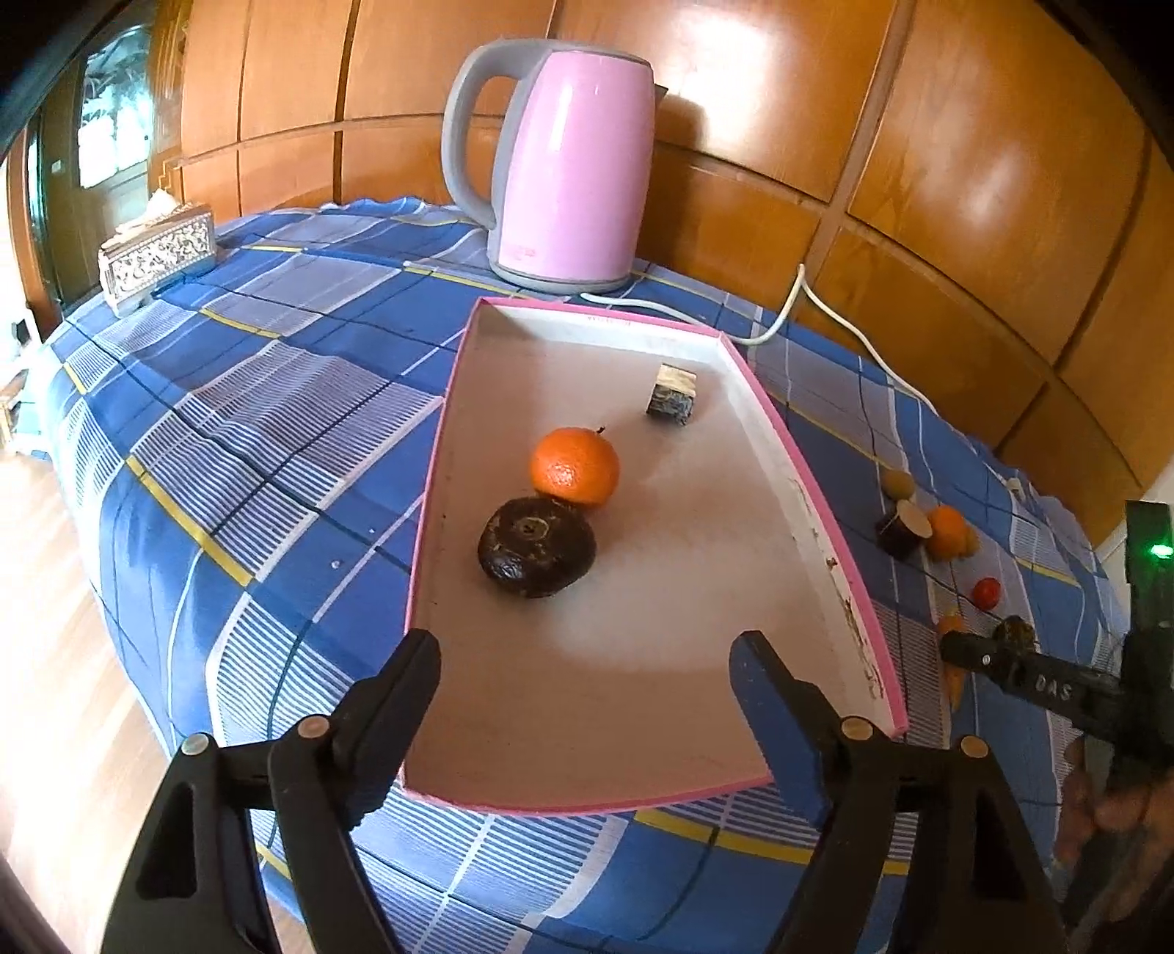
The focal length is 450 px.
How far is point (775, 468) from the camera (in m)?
0.24
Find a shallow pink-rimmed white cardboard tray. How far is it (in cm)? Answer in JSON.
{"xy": [800, 472], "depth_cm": 22.3}
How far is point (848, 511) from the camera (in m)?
0.26
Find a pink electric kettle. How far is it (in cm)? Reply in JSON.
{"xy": [564, 169], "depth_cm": 28.9}
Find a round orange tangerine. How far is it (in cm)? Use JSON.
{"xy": [574, 467], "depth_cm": 18.3}
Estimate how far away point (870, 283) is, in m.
0.40
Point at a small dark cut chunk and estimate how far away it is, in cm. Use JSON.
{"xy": [671, 396], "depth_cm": 24.7}
